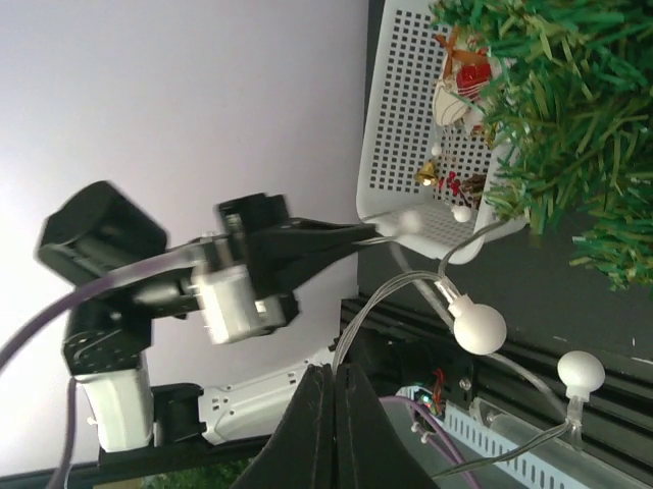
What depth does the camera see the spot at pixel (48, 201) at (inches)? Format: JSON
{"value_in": 27}
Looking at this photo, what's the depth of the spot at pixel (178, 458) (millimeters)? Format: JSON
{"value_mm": 498}
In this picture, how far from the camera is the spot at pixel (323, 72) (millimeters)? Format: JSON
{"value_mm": 851}
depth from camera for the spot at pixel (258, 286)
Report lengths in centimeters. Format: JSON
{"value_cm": 28}
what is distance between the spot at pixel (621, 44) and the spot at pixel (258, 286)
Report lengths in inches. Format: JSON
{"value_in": 9}
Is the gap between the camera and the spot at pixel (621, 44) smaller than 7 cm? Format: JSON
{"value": false}
